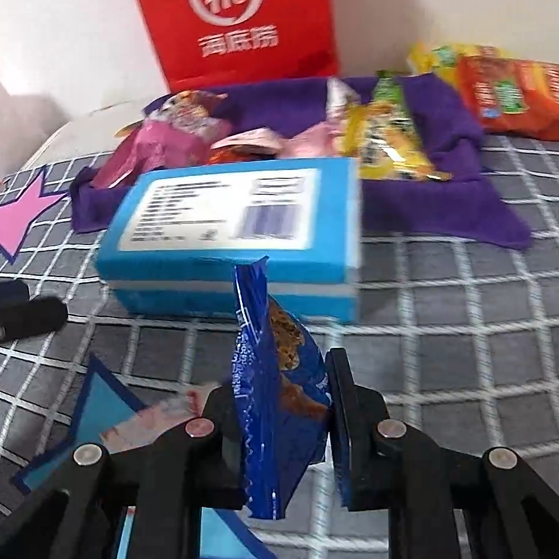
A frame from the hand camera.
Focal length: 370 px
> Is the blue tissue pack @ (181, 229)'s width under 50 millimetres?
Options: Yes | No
No
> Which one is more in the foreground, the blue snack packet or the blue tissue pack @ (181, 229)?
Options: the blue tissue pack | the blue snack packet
the blue snack packet
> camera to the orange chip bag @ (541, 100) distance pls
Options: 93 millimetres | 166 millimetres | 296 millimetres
296 millimetres
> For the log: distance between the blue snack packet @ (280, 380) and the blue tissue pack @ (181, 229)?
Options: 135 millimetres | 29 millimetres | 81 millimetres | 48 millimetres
135 millimetres
